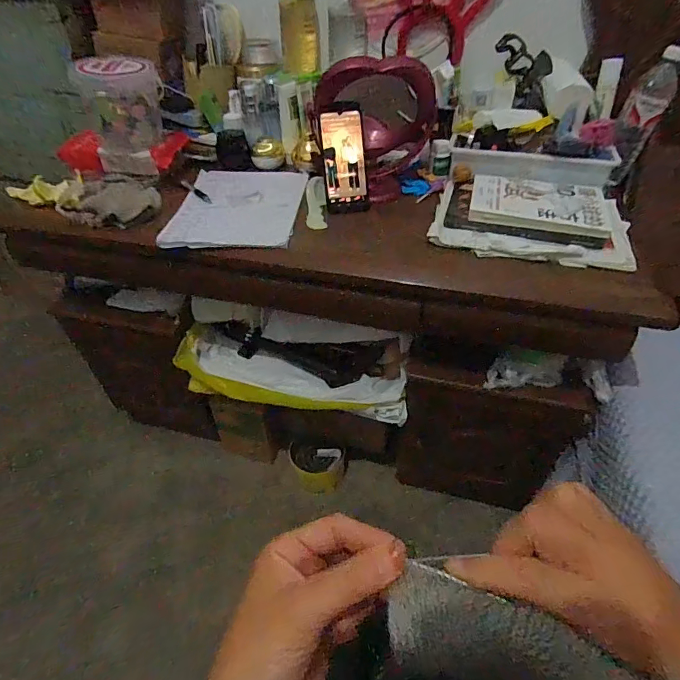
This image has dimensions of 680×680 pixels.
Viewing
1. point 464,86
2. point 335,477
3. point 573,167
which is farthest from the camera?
point 335,477

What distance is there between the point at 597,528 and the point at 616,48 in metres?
0.934

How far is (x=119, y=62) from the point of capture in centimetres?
76.0

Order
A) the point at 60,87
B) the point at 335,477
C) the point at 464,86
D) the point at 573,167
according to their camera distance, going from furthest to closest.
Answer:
the point at 60,87, the point at 335,477, the point at 464,86, the point at 573,167

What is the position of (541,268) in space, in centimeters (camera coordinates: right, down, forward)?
(30.0, -10.7, 64.5)

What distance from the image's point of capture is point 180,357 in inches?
36.06

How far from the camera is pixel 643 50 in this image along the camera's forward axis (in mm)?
757

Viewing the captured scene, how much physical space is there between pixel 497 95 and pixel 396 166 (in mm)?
213

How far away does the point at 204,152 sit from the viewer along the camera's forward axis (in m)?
0.905

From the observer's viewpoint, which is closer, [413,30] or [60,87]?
[413,30]

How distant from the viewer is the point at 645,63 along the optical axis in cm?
76.1

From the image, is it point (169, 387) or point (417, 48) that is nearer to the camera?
point (417, 48)

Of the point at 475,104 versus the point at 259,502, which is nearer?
the point at 475,104

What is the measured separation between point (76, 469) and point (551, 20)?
142.4cm

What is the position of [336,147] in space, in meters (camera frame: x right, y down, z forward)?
(-0.006, -0.328, 0.737)

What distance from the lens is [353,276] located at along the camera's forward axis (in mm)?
685

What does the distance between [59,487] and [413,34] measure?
4.110 ft

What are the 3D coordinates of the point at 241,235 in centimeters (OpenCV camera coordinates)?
(-16.1, -17.1, 71.0)

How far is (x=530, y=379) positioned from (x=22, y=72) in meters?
1.505

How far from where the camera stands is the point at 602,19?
78.9 cm

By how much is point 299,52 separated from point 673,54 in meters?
0.677

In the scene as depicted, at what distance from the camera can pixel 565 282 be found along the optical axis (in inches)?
25.39

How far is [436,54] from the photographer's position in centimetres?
87.6
